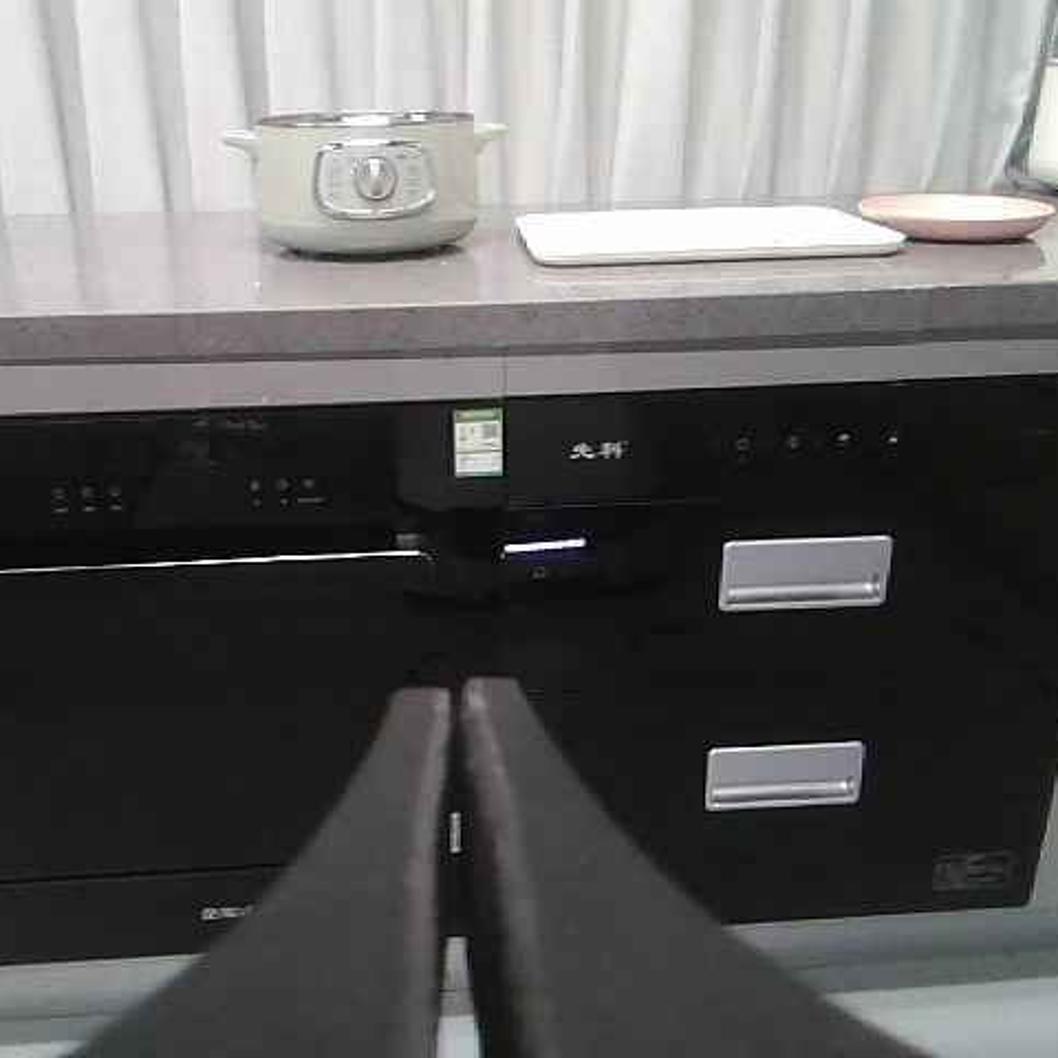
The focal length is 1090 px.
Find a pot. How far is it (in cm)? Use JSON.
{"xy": [349, 181], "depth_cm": 108.3}
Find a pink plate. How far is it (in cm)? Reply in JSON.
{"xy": [946, 219], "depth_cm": 113.4}
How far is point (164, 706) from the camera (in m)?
1.045
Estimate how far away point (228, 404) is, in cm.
93.1
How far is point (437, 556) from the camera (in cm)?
100.8
